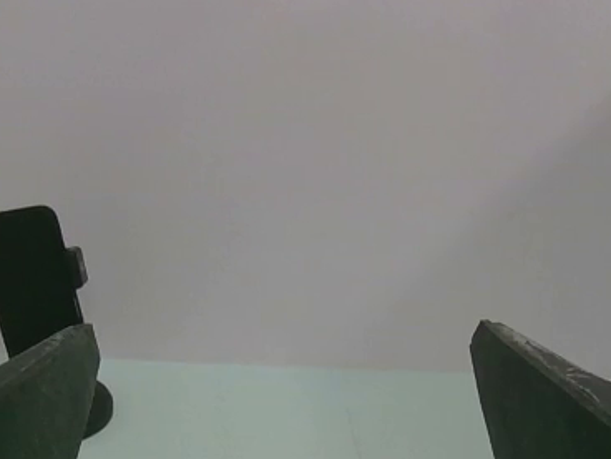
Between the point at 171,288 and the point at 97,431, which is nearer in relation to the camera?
the point at 97,431

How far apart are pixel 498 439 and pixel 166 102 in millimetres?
615

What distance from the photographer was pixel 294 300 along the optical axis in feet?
2.59

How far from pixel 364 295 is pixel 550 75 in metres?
0.33

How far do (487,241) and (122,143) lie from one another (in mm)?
443

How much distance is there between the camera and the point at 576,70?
28.95 inches

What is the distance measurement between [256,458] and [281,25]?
441mm

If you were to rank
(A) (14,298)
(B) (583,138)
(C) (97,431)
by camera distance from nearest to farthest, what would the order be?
(A) (14,298) < (C) (97,431) < (B) (583,138)

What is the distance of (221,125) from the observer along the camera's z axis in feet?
2.32

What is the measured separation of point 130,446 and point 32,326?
0.519 feet

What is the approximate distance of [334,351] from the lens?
820 mm

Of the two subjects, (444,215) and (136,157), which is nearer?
(136,157)

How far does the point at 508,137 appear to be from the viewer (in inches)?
29.59

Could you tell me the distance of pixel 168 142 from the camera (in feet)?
2.31

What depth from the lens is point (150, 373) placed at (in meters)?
0.77

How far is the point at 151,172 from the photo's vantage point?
0.71m

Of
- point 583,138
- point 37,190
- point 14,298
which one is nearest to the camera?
point 14,298

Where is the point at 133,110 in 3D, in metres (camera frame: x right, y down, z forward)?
(-0.183, -0.126, 0.690)

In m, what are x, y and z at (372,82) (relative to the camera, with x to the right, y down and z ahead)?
(0.073, -0.159, 0.711)

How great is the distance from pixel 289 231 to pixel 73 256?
266mm

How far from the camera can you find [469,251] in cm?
79.6

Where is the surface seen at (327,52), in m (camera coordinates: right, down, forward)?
(0.023, -0.187, 0.694)

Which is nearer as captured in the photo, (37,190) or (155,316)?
(37,190)
